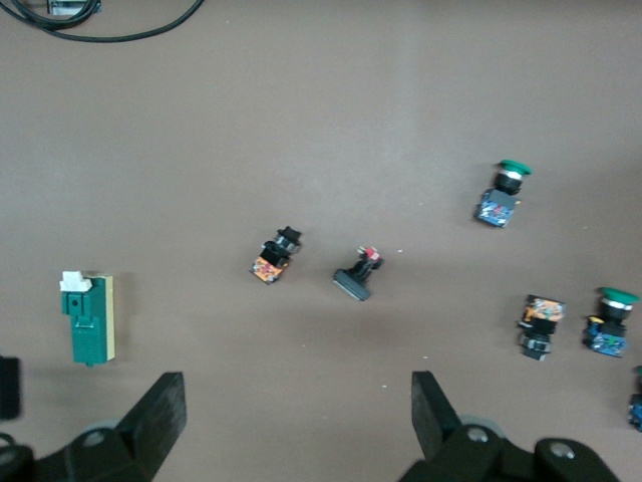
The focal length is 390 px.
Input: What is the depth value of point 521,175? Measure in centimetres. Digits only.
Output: 46.1
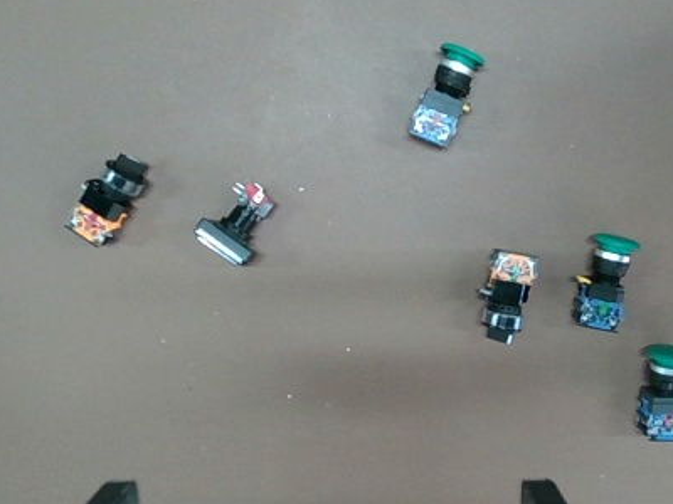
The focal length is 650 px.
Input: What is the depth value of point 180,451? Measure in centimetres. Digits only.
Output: 59.4
